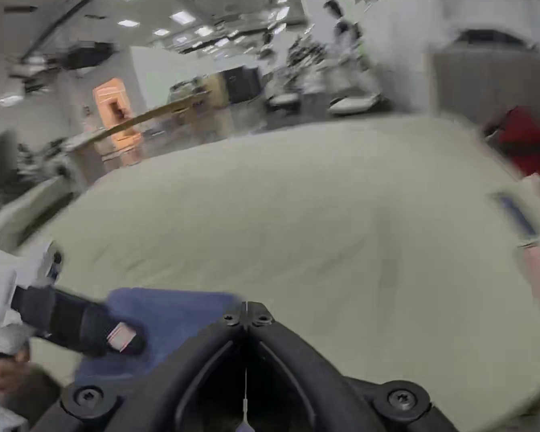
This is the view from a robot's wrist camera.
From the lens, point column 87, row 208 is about 77.6 centimetres away.
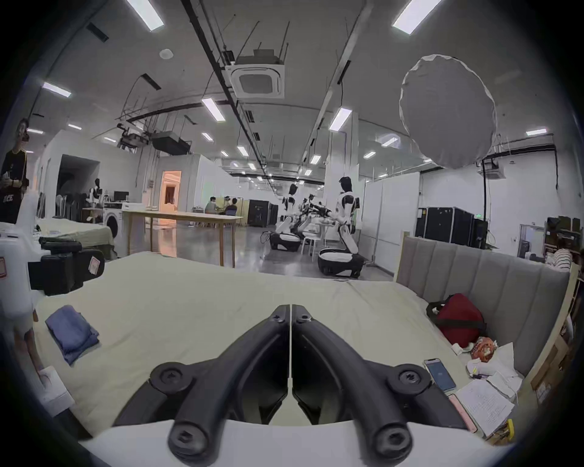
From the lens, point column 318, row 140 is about 681.3 centimetres away.
